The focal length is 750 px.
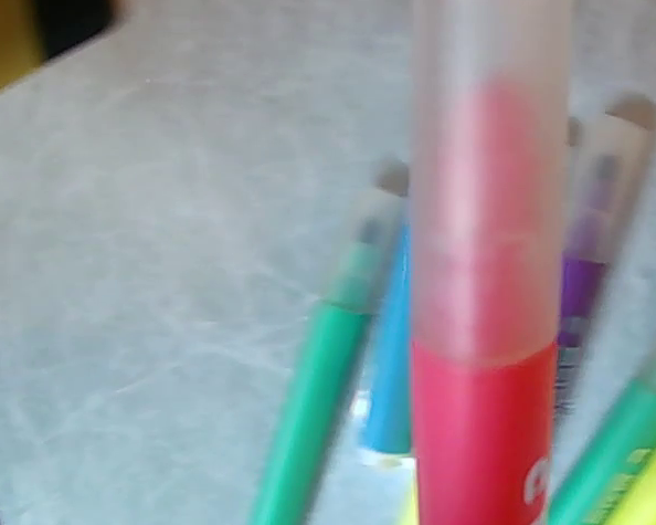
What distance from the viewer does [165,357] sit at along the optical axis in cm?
27.1

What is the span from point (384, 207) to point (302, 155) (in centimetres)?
3.8

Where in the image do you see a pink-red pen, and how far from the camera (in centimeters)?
[483,450], 7.3 centimeters

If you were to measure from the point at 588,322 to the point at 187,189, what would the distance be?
0.496 ft

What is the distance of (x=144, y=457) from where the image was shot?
0.909 ft

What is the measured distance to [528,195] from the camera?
0.066m

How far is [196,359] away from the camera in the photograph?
0.261 m

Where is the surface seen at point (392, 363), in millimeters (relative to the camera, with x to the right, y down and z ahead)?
(18, 28, 204)

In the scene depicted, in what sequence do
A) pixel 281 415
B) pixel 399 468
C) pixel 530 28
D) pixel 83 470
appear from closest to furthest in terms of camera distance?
pixel 530 28 → pixel 399 468 → pixel 281 415 → pixel 83 470

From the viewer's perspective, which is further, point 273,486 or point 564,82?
point 273,486

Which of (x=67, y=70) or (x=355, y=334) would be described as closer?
(x=355, y=334)

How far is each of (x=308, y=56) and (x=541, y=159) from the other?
0.186 metres

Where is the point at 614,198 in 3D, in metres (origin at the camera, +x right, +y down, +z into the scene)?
(0.074, -0.016, 0.181)

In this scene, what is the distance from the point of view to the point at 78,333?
0.302 m

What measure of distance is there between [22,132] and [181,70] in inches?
4.56

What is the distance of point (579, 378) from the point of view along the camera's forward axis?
18.5cm

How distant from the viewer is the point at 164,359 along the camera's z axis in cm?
27.1

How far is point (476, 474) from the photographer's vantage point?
0.074 metres
